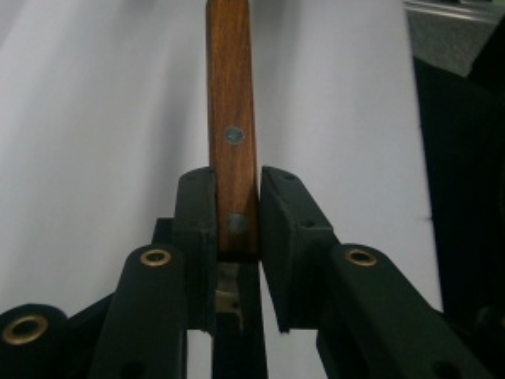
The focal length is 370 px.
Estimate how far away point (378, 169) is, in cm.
17.8
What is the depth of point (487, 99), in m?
0.30
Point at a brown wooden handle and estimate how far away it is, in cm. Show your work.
Location: (230, 118)
Opposite edges: (210, 128), (254, 126)
Size in pixels = √((254 - 210)² + (128 - 126)²) = 44 px
Physical size ≈ 1.2 cm
Distance = focal length · physical size / size in pixels = 370 · 1.2 / 44 = 10.1 cm
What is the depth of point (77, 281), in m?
0.15
